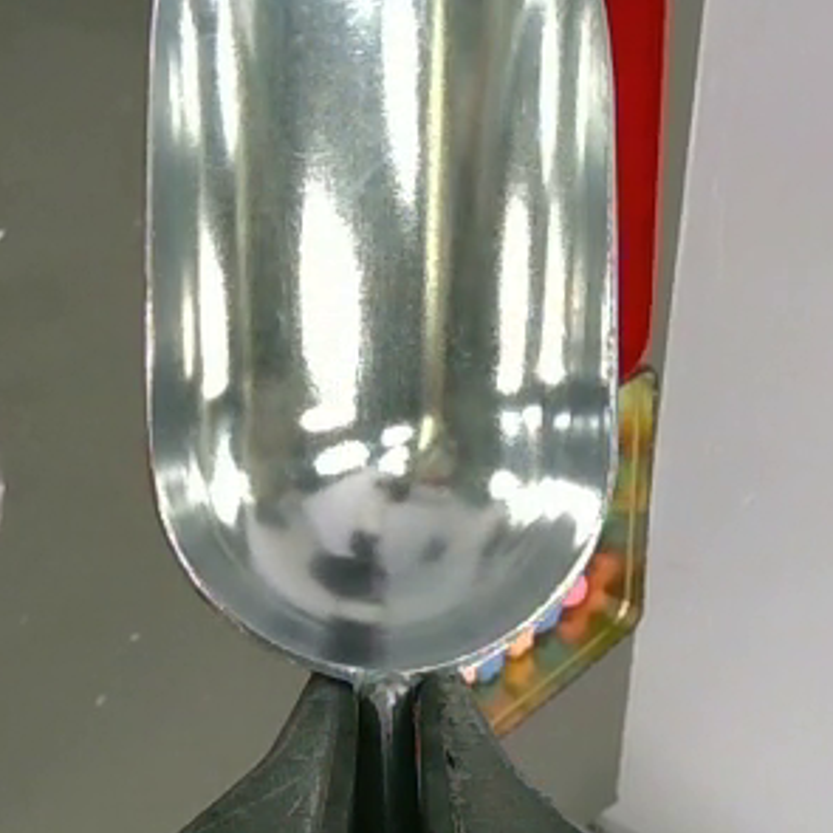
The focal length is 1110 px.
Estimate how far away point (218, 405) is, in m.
0.121
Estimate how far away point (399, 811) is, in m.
0.096
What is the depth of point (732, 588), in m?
0.705
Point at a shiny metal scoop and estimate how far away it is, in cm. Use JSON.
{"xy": [379, 227], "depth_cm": 11.6}
